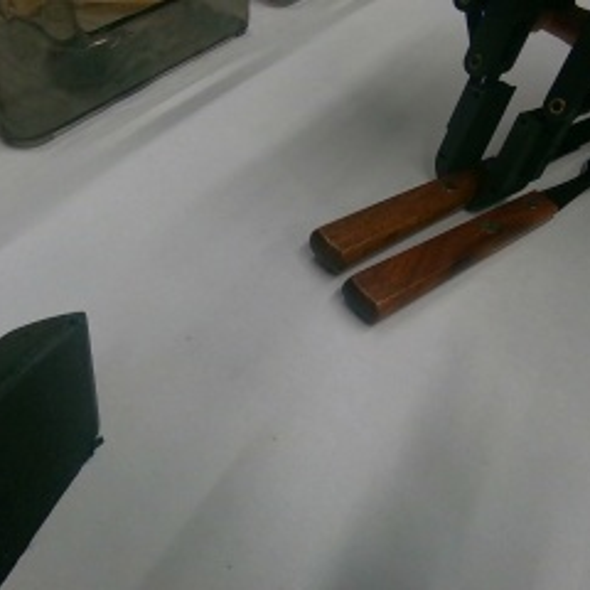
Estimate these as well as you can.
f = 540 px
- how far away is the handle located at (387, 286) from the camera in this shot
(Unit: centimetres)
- That's 16.7 cm.
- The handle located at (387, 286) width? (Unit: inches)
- That'd be about 0.5 in.
